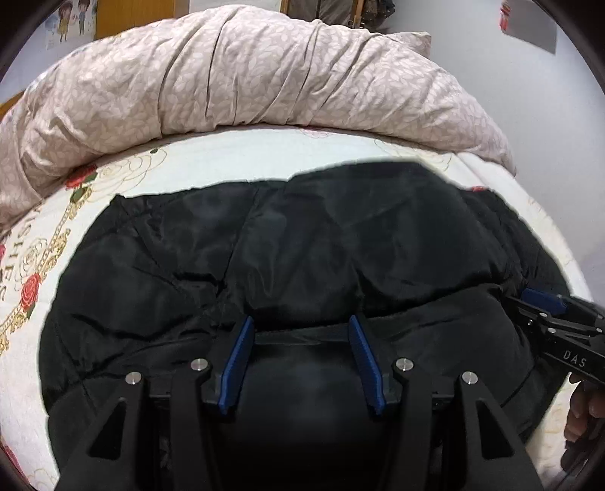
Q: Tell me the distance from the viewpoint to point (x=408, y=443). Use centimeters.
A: 4.1
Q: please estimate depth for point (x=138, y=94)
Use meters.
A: 0.266
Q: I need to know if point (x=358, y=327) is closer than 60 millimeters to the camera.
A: Nope
